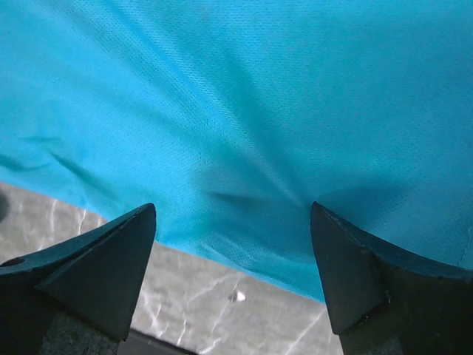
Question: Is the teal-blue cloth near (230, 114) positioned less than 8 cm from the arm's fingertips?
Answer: Yep

